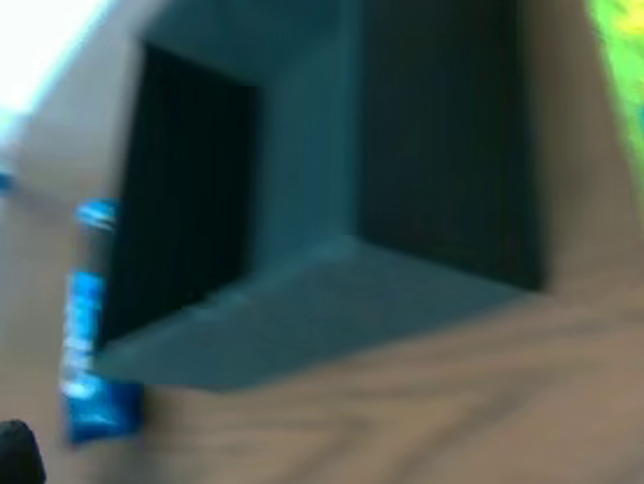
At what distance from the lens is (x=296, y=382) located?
13.69 inches

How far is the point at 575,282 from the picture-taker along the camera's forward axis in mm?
231

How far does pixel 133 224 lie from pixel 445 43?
7.68 inches

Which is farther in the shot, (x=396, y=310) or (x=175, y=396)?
(x=175, y=396)

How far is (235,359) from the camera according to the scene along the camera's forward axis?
12.71 inches

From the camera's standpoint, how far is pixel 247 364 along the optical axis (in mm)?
332

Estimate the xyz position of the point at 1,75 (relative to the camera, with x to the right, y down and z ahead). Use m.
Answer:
(-0.435, -0.229, 1.066)

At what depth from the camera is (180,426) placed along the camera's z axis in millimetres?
432

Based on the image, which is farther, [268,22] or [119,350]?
[268,22]

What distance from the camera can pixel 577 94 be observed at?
0.813 ft

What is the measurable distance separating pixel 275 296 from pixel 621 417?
109mm

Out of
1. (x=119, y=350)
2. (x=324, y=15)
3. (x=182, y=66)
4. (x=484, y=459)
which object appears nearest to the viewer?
(x=484, y=459)

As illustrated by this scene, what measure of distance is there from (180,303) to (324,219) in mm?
84

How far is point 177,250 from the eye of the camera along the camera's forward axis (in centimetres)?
38.9

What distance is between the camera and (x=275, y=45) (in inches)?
16.11

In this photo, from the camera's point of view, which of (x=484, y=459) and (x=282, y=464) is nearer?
(x=484, y=459)

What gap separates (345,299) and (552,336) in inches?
2.62

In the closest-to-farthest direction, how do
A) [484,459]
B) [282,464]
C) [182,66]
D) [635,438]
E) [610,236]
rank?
[635,438] < [610,236] < [484,459] < [282,464] < [182,66]

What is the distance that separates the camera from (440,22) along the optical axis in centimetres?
25.1

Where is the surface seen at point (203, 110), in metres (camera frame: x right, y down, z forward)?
(-0.064, -0.073, 0.423)

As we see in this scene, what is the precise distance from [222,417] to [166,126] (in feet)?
0.505

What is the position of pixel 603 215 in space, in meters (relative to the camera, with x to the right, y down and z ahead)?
(0.088, -0.008, 0.227)

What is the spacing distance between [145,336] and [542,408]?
0.489ft
